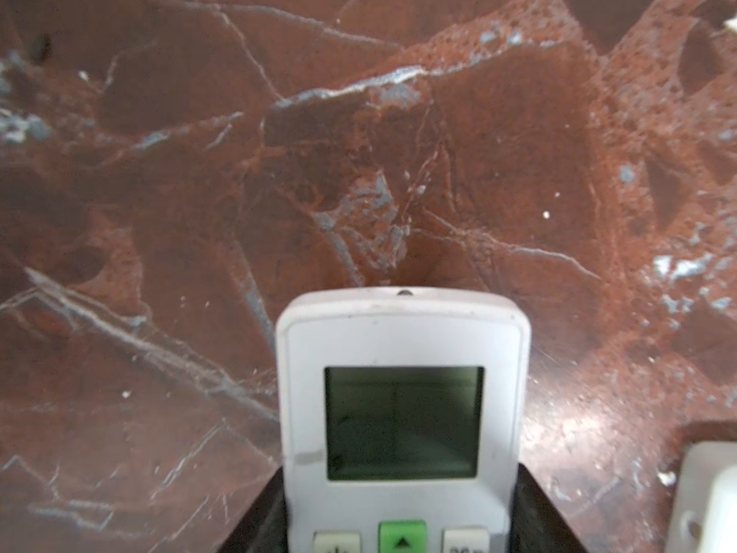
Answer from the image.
Q: Could you estimate how far point (159, 63) is from the camera? No need to be exact.
A: Roughly 102 mm
Q: Of point (504, 541) and point (435, 220), which one is farther from the camera?
A: Point (435, 220)
Q: Guess how far point (82, 53) is from the lens. No need to be exact.
A: Roughly 103 mm
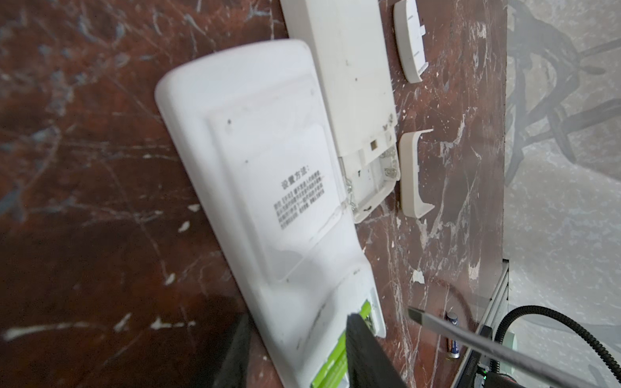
Q: Could you estimate how far point (106, 261) is from the camera? No need to be exact.
A: Roughly 67 mm
Q: Of point (401, 356) and point (560, 231), which one is farther from the camera?
A: Point (560, 231)
Q: Guess how far point (475, 249) is from the lens. No need to be exact.
A: Roughly 366 mm
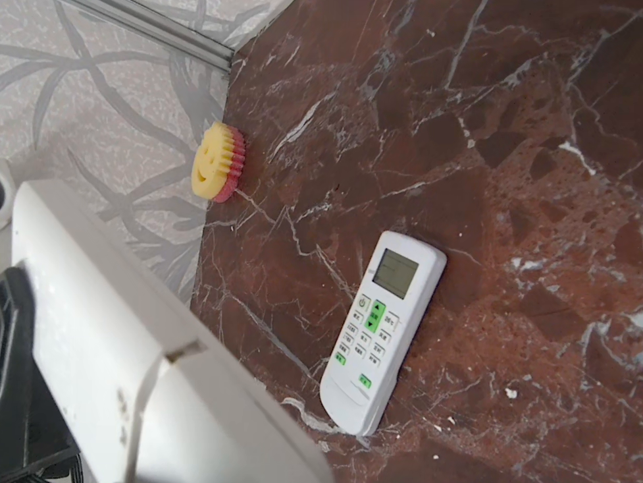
Q: Could you estimate how far point (300, 159) is from the camera? No need to be exact.
A: Roughly 521 mm
Q: Of point (210, 147) and point (146, 292), which one is farther from the camera?
A: Point (210, 147)
Q: Guess how far point (433, 252) is from the lens. No need to be exact.
A: Roughly 339 mm
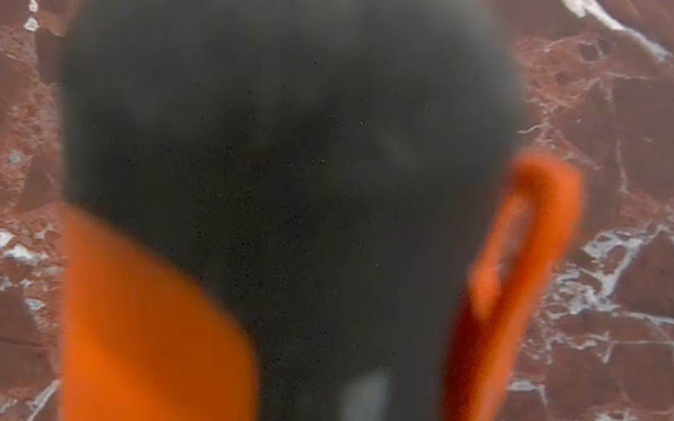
Q: Could you estimate how far point (20, 70) is from the camera? No need to be exact.
A: Roughly 209 mm
Q: Of point (58, 127) and point (657, 107), which one is farther from the camera?
A: Point (657, 107)
Q: Guess how far point (12, 351) is from the lens. No need to be exact.
A: Roughly 174 mm
